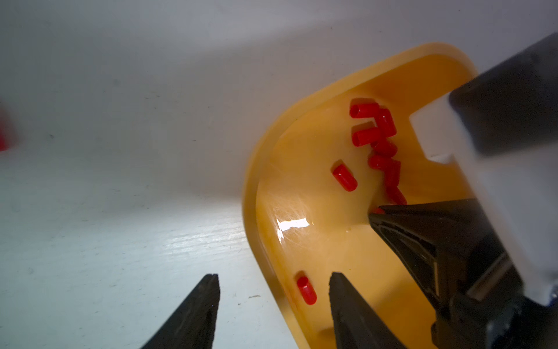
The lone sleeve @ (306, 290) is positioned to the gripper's right.
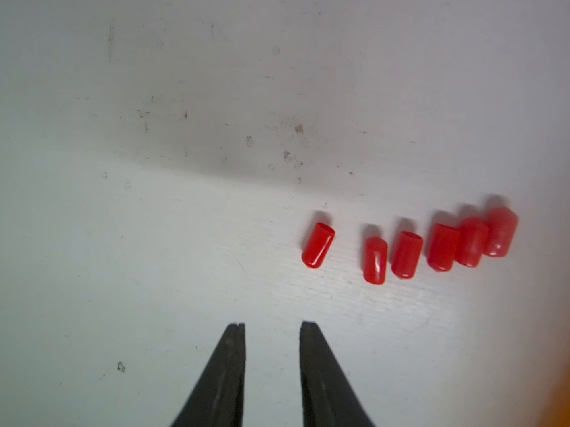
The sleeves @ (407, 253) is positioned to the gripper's right.
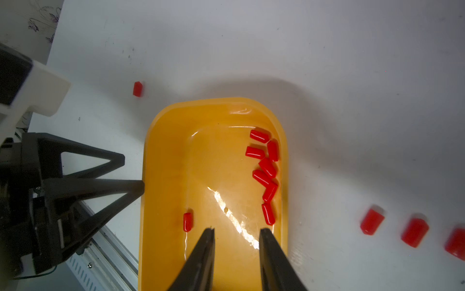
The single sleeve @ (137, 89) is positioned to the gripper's left.
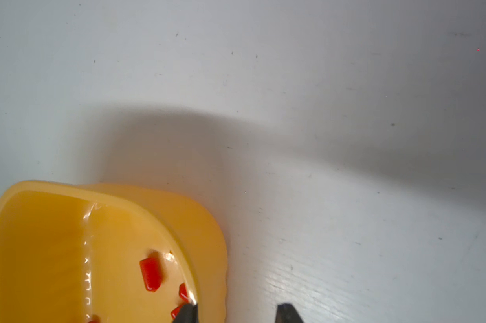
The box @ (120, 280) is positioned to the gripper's left.
